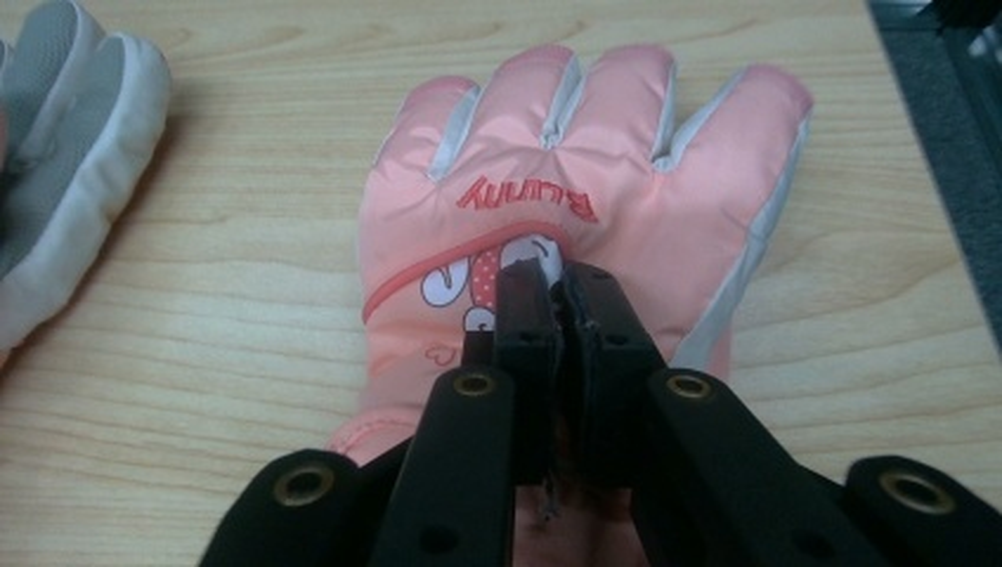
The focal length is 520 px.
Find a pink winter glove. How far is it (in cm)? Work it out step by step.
Position in the image: (539, 166)
Edge pixels: (360, 235), (744, 283)
Size in pixels = sqrt((744 - 360)^2 + (283 - 235)^2) = 387 px
Physical size: about 8.9 cm
Distance from the camera = focal length * physical size / size in pixels = 520 * 8.9 / 387 = 12.0 cm
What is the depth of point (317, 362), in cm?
14.6
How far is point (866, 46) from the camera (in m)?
0.19
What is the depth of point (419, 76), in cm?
19.6
